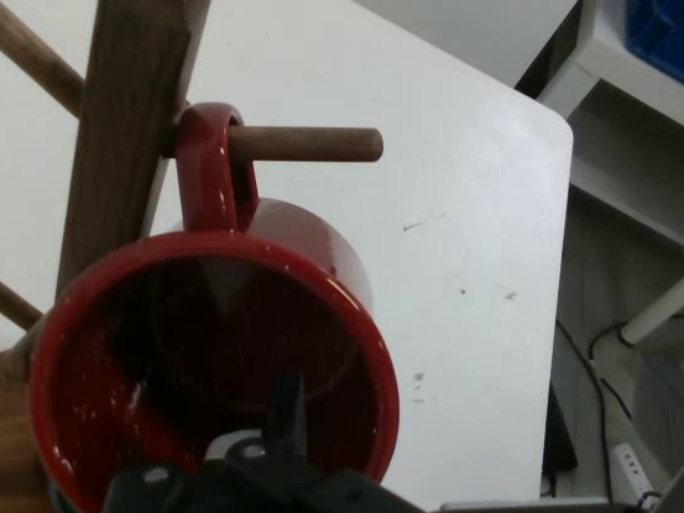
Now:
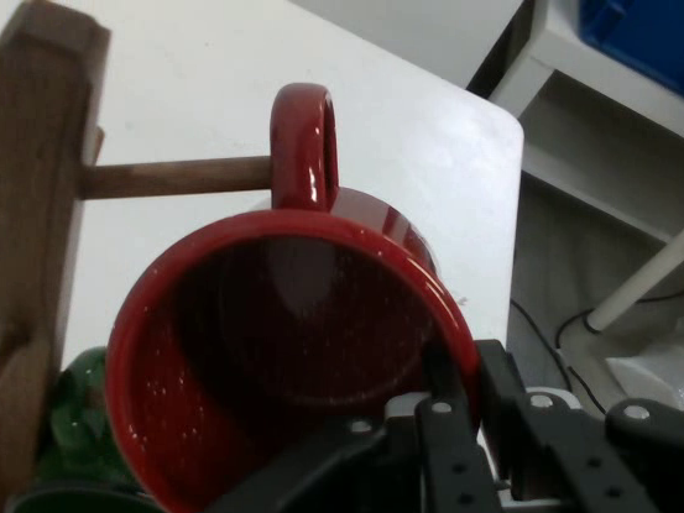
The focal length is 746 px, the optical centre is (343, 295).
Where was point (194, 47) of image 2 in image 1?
[255, 35]
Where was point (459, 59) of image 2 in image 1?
[505, 65]
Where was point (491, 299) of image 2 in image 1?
[539, 295]
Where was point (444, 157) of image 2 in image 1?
[495, 154]
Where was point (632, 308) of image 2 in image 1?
[667, 323]
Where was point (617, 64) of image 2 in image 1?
[665, 76]
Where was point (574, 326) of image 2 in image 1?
[608, 338]
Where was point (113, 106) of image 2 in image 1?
hidden
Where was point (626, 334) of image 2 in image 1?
[660, 349]
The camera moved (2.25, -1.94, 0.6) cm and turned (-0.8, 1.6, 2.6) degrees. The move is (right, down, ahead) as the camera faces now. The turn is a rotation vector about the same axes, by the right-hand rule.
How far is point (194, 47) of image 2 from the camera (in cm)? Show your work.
Same point in image 1: (255, 35)
Lens distortion: small
Corrected for the turn = (255, 35) rotated by (0.8, -1.6, -2.6) degrees = (221, 27)
Shift in x = 221 - 194 = 27 px
Pixels from centre = 221 - 343 = -122 px
Depth = (focal length * move right - pixels from centre * move ahead) / shift = (746 * 2.25 - (-122) * 0.6) / 27 = (1678.5 - (-73.2)) / 27 = 1751.7 / 27 = 64.9 cm
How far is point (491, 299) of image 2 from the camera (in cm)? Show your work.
Same point in image 1: (539, 295)
Lens distortion: small
Corrected for the turn = (539, 295) rotated by (0.8, -1.6, -2.6) degrees = (516, 276)
Shift in x = 516 - 491 = 25 px
Pixels from centre = 516 - 343 = 173 px
Depth = (focal length * move right - pixels from centre * move ahead) / shift = (746 * 2.25 - 173 * 0.6) / 25 = (1678.5 - 103.8) / 25 = 1574.7 / 25 = 63.0 cm
